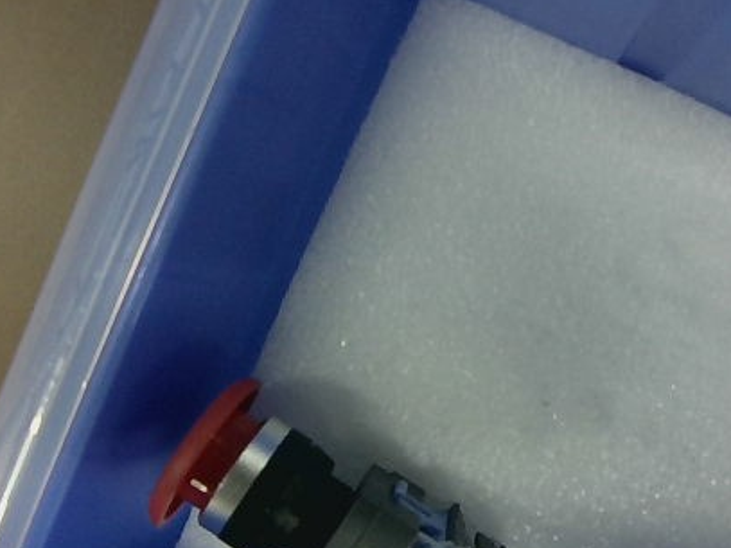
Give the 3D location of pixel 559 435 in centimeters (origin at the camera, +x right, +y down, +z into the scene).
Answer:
(4.9, 4.1, 20.7)

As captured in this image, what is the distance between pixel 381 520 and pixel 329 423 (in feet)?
0.130

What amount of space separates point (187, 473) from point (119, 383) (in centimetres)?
2.5

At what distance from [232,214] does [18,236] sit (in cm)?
9.3

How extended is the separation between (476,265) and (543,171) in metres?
0.029

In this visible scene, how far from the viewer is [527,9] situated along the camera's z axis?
0.195m

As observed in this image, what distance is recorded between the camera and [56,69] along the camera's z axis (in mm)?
251

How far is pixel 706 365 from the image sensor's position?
201 mm

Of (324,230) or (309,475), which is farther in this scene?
(324,230)

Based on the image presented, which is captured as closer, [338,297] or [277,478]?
[277,478]

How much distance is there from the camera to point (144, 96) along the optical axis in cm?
18.9

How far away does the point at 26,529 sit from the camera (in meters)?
0.187

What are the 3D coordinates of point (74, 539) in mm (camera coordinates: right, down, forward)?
(-66, 60, 195)

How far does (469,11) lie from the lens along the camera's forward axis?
0.209 m

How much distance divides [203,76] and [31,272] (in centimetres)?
10.6

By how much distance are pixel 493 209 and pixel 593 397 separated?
5.4 centimetres

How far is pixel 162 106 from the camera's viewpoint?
18.3cm

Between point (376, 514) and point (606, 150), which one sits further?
point (606, 150)

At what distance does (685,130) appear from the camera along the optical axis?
201 millimetres

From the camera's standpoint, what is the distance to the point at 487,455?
0.210 meters

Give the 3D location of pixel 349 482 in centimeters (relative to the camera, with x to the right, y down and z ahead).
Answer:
(-0.4, 5.4, 21.6)
